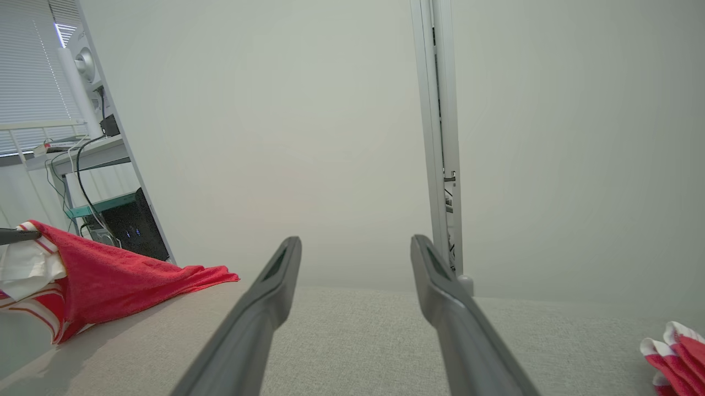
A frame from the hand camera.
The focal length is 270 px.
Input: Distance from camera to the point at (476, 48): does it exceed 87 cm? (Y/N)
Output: N
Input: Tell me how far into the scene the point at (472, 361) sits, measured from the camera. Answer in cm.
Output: 6.1
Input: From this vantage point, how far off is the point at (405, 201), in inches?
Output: 25.1
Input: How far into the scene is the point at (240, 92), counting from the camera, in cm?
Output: 71.2
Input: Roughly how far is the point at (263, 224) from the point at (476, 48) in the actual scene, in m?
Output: 0.686
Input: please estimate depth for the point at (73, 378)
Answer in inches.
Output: 13.5
